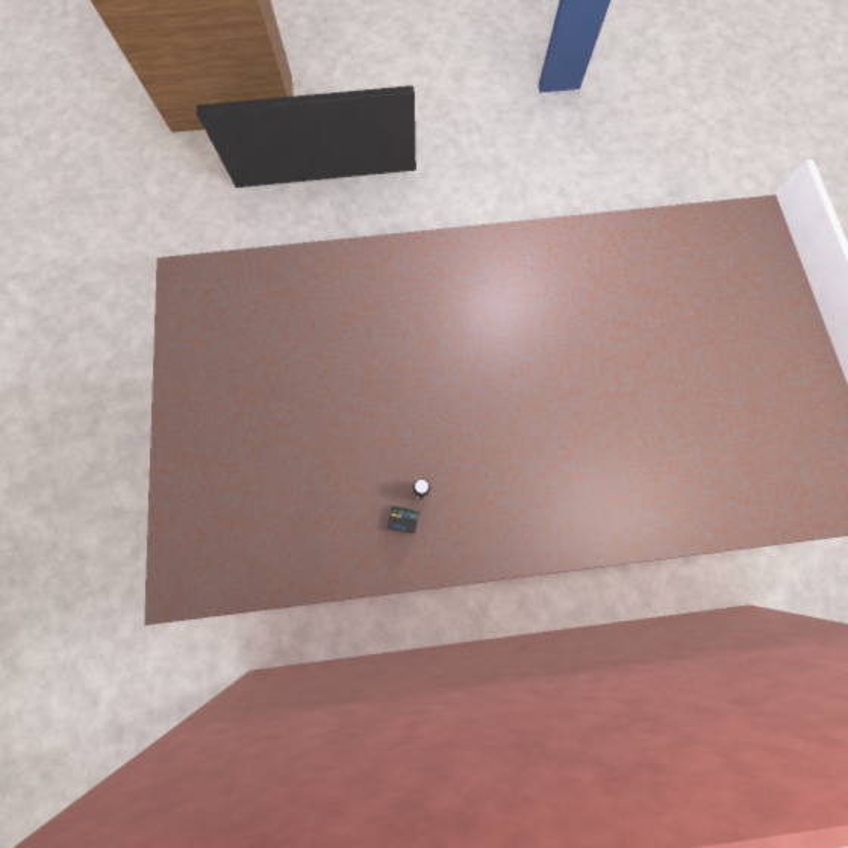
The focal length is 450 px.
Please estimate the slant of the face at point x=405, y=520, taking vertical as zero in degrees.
90°

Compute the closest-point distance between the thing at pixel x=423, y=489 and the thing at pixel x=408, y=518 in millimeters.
30mm

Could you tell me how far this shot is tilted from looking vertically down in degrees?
15°

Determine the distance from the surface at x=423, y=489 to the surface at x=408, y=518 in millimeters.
107mm

